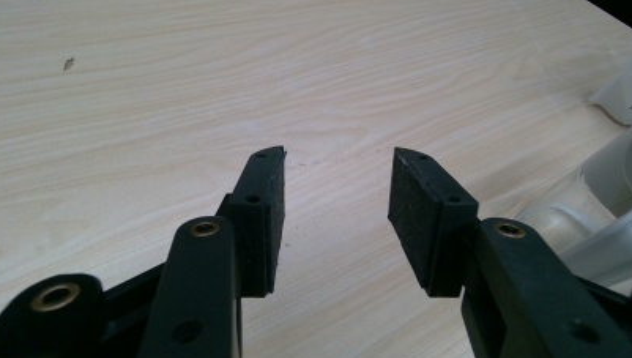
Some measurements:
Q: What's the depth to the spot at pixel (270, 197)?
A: roughly 3.4 in
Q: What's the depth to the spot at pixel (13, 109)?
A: roughly 8.9 in
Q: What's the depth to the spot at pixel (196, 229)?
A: roughly 2.9 in
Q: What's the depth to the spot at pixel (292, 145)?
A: roughly 9.9 in
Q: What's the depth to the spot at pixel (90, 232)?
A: roughly 7.5 in
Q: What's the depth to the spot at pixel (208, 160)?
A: roughly 9.1 in
